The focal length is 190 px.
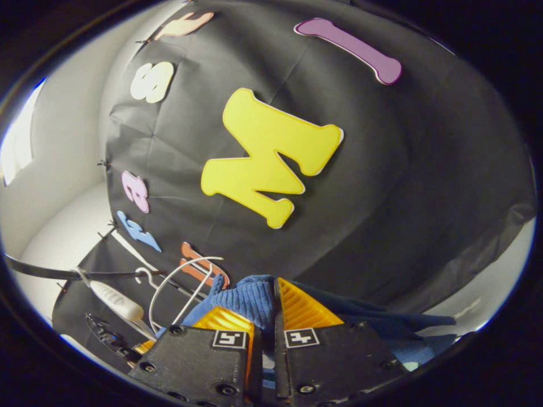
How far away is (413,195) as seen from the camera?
39.0 cm

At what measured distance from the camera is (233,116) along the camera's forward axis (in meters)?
0.41

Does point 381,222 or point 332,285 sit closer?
point 381,222

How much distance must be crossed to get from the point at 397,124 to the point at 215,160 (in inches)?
19.13

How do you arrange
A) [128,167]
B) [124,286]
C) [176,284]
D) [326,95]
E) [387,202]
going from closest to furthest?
[326,95] → [387,202] → [128,167] → [124,286] → [176,284]

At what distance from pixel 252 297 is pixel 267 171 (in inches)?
15.26

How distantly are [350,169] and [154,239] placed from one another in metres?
0.96

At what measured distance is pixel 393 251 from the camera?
1.630 ft

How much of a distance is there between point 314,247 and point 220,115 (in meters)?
0.51

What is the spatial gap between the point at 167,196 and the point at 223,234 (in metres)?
0.28

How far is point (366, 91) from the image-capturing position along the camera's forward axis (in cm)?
29.9

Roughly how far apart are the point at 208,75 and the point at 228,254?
70.0 cm

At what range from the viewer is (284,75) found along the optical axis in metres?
0.33

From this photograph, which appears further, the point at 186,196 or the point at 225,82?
the point at 186,196

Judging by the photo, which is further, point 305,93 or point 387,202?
point 387,202

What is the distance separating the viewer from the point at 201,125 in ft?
1.47

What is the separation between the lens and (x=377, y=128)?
13.20 inches

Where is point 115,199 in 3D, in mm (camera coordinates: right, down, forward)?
(-938, -33, 803)

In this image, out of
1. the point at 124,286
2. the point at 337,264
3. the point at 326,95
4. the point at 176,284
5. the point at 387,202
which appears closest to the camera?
the point at 326,95

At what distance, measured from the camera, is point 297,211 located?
498 mm

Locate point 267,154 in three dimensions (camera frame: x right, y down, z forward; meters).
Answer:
(-0.008, -0.137, 0.432)

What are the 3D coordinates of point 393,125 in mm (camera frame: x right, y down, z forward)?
(285, -208, 320)

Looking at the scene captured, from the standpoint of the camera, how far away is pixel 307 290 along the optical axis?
0.13 metres
